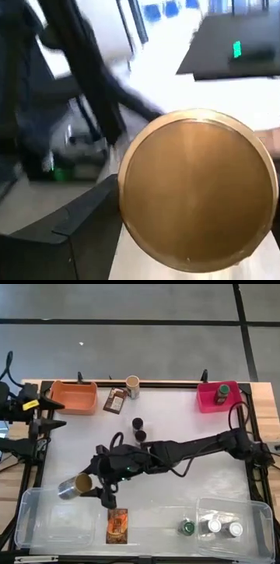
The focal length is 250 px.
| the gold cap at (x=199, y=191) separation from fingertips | 1.6 cm |
